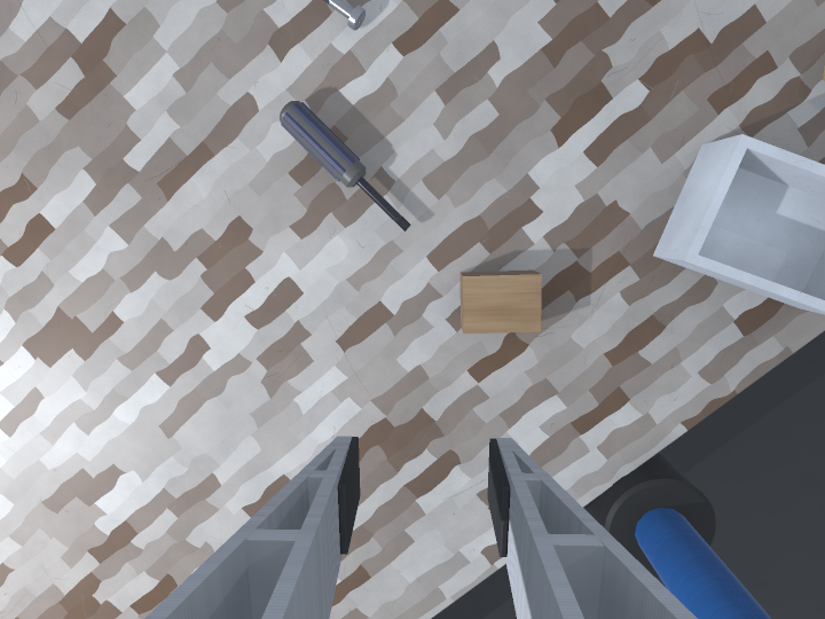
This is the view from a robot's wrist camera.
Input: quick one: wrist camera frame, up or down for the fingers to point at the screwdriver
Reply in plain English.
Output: Judging by the wrist camera, the tool tip reaches alignment with the screwdriver by moving up.
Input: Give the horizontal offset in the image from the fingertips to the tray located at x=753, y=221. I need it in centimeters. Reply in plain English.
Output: The horizontal offset in the image from the tool tip to the tray is 24.5cm to the right.
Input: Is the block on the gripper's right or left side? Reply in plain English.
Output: Relative to my fingers, the block is on my right.
